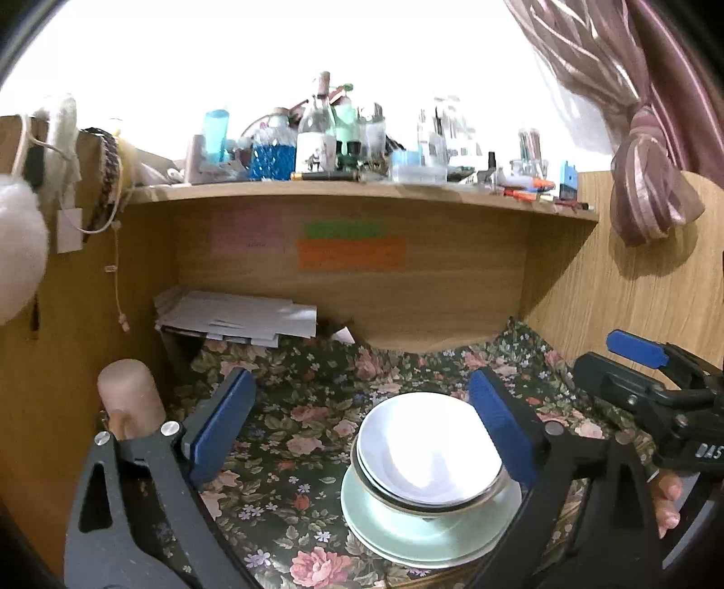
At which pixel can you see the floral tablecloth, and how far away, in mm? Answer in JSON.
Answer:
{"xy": [290, 408], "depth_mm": 409}

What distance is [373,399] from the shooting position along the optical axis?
451 mm

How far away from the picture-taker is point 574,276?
0.435 m

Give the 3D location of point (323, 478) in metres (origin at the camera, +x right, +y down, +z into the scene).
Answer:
(-0.046, 0.223, 0.277)

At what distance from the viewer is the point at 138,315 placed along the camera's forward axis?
322 mm

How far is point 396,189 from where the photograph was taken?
0.982 ft

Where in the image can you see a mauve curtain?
[652,177]

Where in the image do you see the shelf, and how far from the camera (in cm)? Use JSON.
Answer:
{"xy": [362, 190], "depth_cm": 29.6}

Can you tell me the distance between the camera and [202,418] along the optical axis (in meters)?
0.071

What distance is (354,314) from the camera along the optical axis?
0.562 metres

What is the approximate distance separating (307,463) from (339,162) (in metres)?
0.392

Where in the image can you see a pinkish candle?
[129, 394]

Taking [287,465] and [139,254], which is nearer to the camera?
[287,465]

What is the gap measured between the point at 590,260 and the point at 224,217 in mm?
702

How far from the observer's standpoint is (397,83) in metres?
0.465

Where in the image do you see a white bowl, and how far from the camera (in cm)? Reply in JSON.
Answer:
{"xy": [430, 446], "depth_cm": 27.2}

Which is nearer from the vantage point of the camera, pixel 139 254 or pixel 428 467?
pixel 428 467

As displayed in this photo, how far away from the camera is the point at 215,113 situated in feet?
1.053

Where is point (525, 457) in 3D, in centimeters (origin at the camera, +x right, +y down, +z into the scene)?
(4.8, 4.8, 6.0)

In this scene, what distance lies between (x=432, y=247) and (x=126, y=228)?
553 mm

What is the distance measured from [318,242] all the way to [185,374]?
1.097ft
